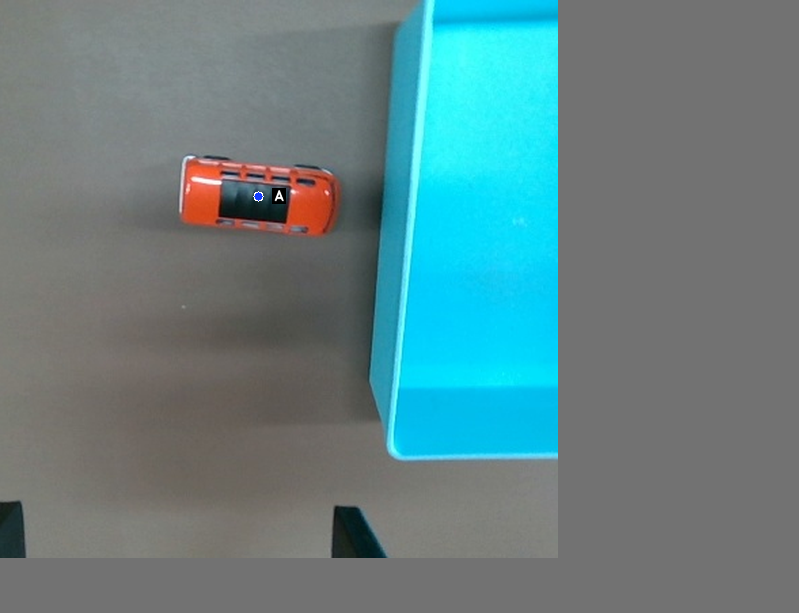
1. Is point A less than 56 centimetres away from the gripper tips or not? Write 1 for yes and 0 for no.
1
